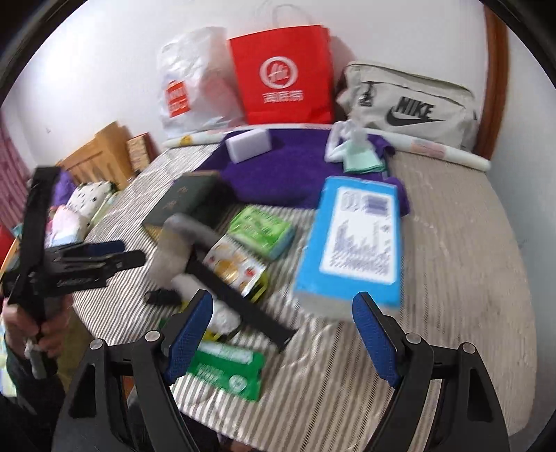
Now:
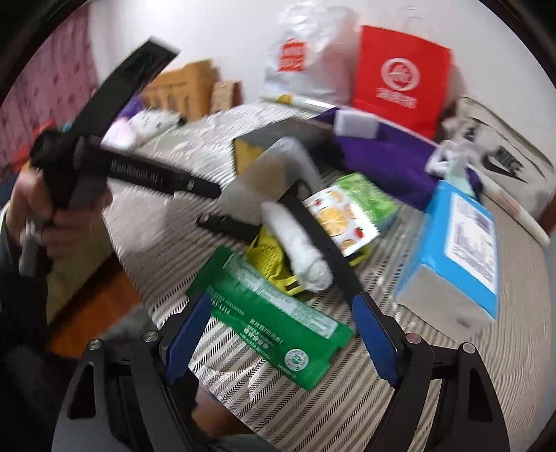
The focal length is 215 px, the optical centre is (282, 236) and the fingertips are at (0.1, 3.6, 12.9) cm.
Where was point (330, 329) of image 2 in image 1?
[248, 357]
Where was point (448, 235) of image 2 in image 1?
[326, 247]
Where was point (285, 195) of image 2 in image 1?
[189, 261]
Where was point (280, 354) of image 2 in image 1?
[226, 382]
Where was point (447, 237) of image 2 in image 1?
[325, 250]
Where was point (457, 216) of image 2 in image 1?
[341, 216]
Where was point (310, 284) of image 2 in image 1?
[222, 329]
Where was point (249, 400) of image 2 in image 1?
[220, 417]
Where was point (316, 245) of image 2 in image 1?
[218, 298]
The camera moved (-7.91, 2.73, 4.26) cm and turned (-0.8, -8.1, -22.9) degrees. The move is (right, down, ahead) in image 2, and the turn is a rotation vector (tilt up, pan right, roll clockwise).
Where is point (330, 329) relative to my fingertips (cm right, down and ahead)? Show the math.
Same point in image 1: (248, 357)
Lens distortion: too large to triangulate
Depth by eye ≈ 13.4 cm
Right of the camera ≈ 3.3 cm
Down from the camera ≈ 6.3 cm
From the fingertips = (right, down, depth) - fingertips = (3.3, 6.3, 13.4) - (0.1, 3.6, 12.9) = (3.2, 2.7, 0.5) cm
Between the fingers? no
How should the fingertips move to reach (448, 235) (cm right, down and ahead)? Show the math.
Same point in image 1: (326, 247)
Lens distortion: too large to triangulate
Depth by eye ≈ 13.8 cm
Right of the camera ≈ 13.7 cm
Down from the camera ≈ -0.1 cm
From the fingertips = (right, down, depth) - fingertips = (13.7, -0.1, 13.8) - (0.1, 3.6, 12.9) = (13.6, -3.7, 0.9) cm
Between the fingers? no
